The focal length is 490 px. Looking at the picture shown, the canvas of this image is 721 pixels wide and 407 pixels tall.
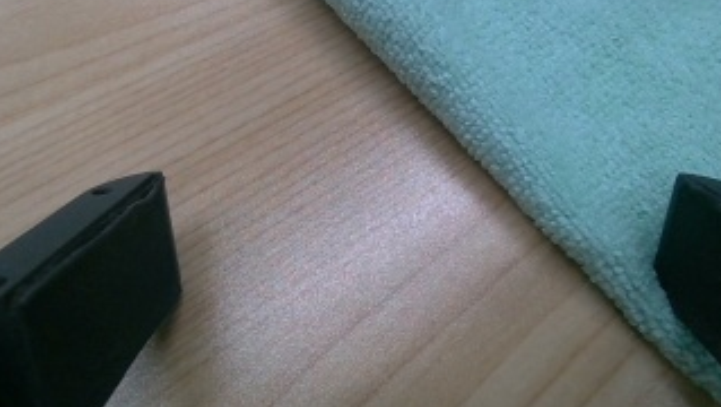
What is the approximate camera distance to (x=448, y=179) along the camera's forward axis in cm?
10.5

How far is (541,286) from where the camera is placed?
95 millimetres

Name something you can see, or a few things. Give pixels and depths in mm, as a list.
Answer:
- cloth [640,53]: 102 mm

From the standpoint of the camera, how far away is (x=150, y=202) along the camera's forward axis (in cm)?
7.8

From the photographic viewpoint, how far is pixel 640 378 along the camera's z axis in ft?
0.290

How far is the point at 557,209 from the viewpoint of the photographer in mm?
88

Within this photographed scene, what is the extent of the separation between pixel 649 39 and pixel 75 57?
5.20 inches

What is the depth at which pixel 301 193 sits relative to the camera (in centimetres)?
10.4

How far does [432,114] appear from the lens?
10.6cm

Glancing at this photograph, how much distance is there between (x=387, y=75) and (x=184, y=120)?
0.047 m

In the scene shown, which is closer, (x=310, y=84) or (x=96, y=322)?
(x=96, y=322)

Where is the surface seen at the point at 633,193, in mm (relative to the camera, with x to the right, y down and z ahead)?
(51, -2, 89)

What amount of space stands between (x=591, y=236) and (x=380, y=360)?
0.146ft

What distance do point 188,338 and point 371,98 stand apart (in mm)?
63

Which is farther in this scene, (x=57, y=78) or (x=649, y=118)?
(x=57, y=78)

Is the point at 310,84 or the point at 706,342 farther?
the point at 310,84

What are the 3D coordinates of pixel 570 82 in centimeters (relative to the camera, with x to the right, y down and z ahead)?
(4.3, -2.5, 9.9)

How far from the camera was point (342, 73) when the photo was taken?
11.6cm
